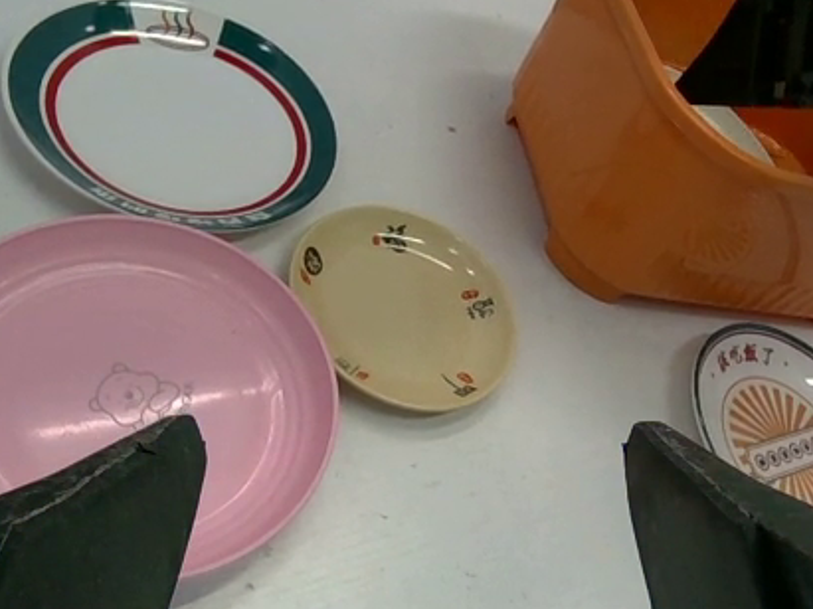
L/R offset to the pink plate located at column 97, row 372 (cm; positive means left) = 16.8
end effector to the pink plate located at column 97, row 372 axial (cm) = 15.7
